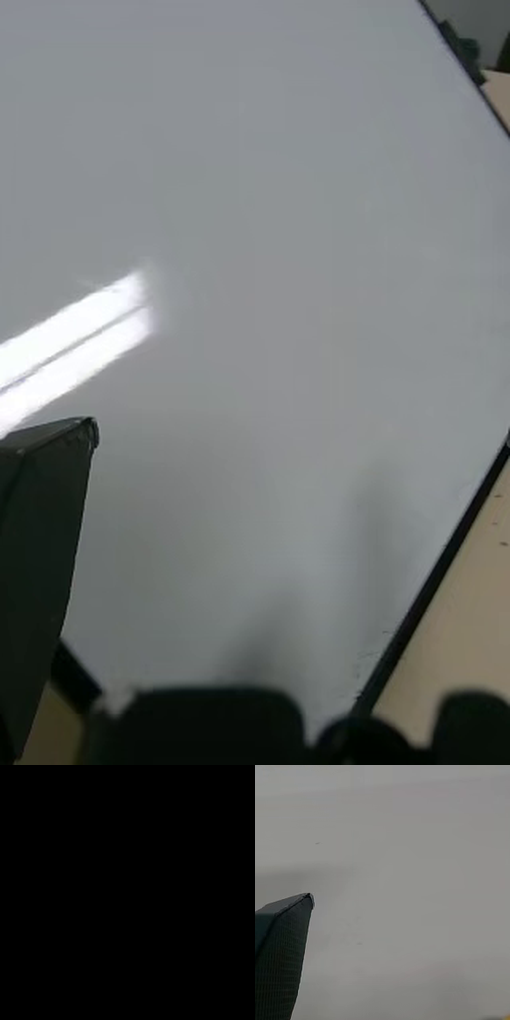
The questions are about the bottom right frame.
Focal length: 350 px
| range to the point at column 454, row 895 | 10.6 inches |
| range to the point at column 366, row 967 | 8.5 inches |
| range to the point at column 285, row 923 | 3.2 inches |
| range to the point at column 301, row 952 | 3.7 inches |
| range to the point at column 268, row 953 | 2.8 inches |
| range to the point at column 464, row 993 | 7.8 inches |
